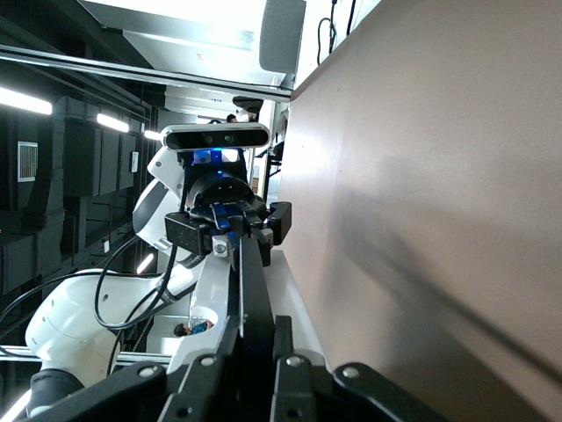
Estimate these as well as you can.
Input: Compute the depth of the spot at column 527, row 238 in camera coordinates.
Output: 184 millimeters
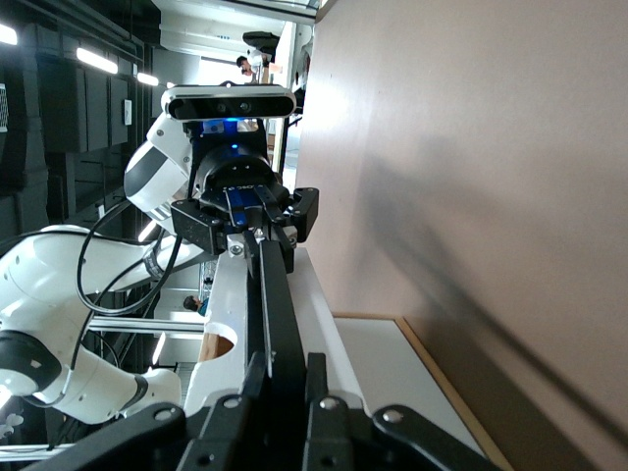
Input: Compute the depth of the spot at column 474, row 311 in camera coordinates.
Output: 285 millimeters
